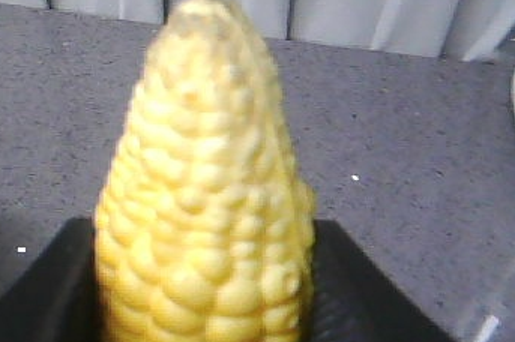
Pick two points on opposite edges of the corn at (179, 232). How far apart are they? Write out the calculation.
Physical size ≈ 3.1 cm
Opposite edges: (96, 232), (311, 234)
Size in the image = √((311 − 96)² + (234 − 232)²) = 215 px
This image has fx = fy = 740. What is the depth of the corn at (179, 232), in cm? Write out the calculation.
Distance = focal length × physical size / size in the image = 740 × 3.1 / 215 = 10.7 cm
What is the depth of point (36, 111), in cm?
67.4
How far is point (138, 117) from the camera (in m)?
0.105
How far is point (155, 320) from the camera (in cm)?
10.0
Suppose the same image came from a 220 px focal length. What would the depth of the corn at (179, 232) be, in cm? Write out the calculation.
Distance = focal length × physical size / size in the image = 220 × 3.1 / 215 = 3.2 cm
